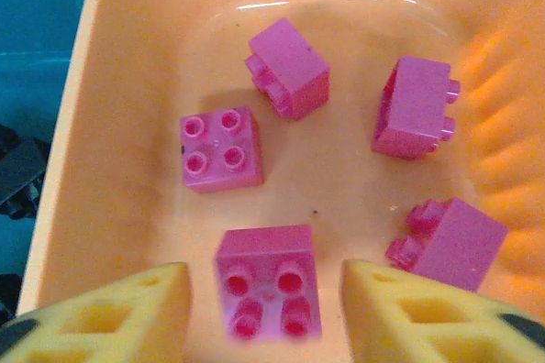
### Sweeping the magenta brick located at 452,246 away from the magenta-pink lego located at 289,71 means moving it which way in the image, right or left?
right

### For someone standing behind the camera and facing the same way, is the pink brick located at 221,152 to their left or right of the magenta brick located at 452,246?
left

### Scanning this photo from bottom to top, which of the magenta brick located at 452,246 or the magenta-pink lego located at 289,71 do you reach last?
the magenta-pink lego

